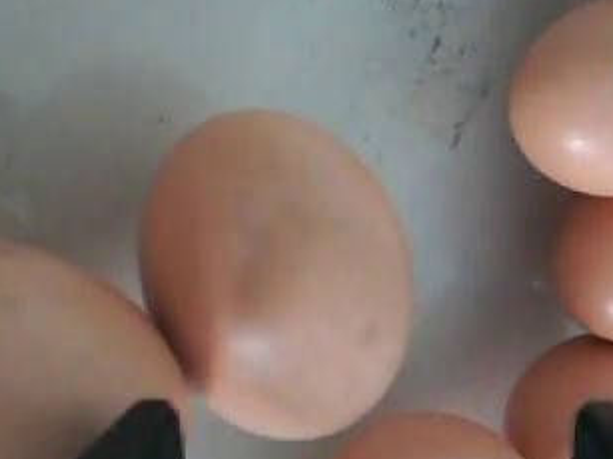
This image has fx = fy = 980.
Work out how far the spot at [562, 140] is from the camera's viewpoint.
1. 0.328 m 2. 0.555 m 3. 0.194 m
3
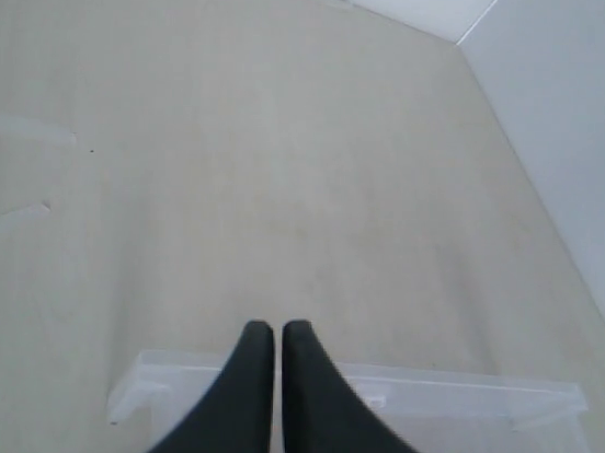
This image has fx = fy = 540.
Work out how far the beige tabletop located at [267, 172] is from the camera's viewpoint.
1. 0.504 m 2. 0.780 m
1
